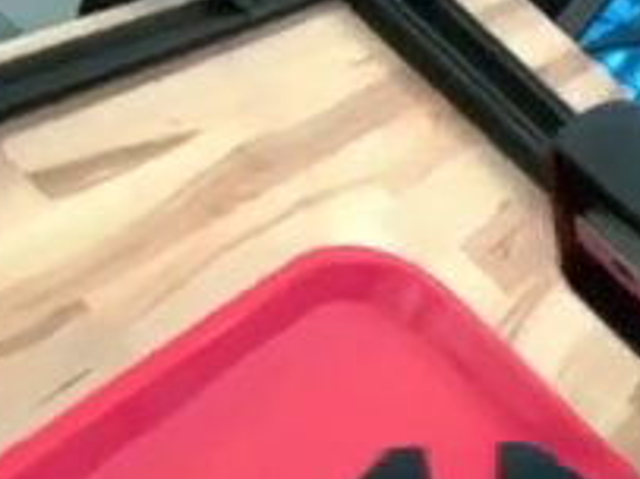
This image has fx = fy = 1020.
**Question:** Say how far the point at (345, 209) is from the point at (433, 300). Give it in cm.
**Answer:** ~7.9 centimeters

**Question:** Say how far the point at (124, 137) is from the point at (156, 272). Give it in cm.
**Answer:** ~8.6 centimeters

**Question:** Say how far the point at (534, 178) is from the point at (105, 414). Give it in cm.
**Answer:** ~37.2 centimeters

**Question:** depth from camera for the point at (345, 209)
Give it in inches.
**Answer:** About 22.5 inches from the camera.

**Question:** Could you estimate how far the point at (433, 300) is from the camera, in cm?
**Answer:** About 52.7 centimeters.

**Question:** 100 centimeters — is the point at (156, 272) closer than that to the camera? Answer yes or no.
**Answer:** yes

